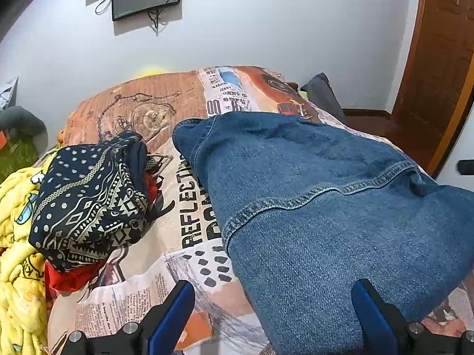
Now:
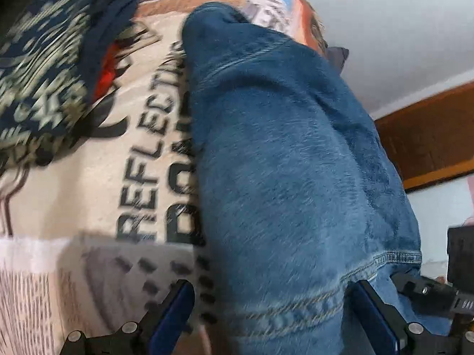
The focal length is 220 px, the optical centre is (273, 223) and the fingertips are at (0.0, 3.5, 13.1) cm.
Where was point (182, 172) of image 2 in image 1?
[211, 210]
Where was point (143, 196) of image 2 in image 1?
[193, 228]
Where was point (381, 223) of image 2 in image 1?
[346, 164]
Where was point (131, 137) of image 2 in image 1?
[178, 207]
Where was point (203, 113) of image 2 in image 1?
[204, 177]
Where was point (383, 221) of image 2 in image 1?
[347, 162]
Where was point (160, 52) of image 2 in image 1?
[175, 164]
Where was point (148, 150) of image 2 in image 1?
[189, 209]
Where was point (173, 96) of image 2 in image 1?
[192, 180]
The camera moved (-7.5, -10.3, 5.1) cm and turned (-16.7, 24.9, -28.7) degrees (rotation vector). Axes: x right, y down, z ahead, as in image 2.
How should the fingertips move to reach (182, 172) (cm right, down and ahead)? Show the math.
In image 1: (211, 210)
Lens distortion: small
Corrected for the turn = (211, 210) rotated by (16.7, -24.9, 28.7) degrees = (116, 62)
Shift in y = 62 - 172 = -110 px
Pixels from centre = 62 - 223 = -161 px
Depth = (focal length · move down - pixels from centre · move ahead) / shift = (220 · (-10.3) - (-161) · 5.1) / (-110) = (-2266 - (-821.1)) / (-110) = -1444.9 / (-110) = 13.1 cm
Right of the camera ≈ -6.0 cm
Down from the camera ≈ -3.4 cm
Offset = (right, down, depth) - fingertips = (-6.0, -3.4, 13.1) - (0.0, 3.5, 13.1) = (-6.0, -6.9, 0.0) cm
Would closing now pinch that exact spot? no
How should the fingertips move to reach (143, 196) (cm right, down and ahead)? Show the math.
In image 1: (193, 228)
Lens distortion: large, but it has little effect on this depth
Corrected for the turn = (193, 228) rotated by (16.7, -24.9, 28.7) degrees = (77, 68)
Shift in y = 68 - 196 = -128 px
Pixels from centre = 68 - 223 = -155 px
Depth = (focal length · move down - pixels from centre · move ahead) / shift = (220 · (-10.3) - (-155) · 5.1) / (-128) = (-2266 - (-790.5)) / (-128) = -1475.5 / (-128) = 11.5 cm
Right of the camera ≈ -7.8 cm
Down from the camera ≈ -1.6 cm
Offset = (right, down, depth) - fingertips = (-7.8, -1.6, 11.5) - (0.0, 3.5, 13.1) = (-7.8, -5.1, -1.6) cm
Would closing now pinch that exact spot? no
